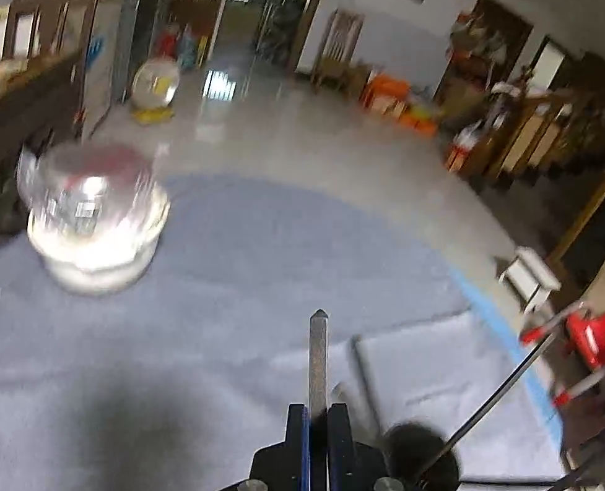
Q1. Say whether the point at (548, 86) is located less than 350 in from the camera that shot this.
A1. yes

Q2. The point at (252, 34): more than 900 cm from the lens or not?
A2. no

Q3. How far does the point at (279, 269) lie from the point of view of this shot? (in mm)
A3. Its depth is about 546 mm.

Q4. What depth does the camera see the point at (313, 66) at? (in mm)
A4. The point at (313, 66) sits about 4085 mm away.

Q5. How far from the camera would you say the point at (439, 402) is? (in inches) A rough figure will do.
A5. Somewhere near 17 in.

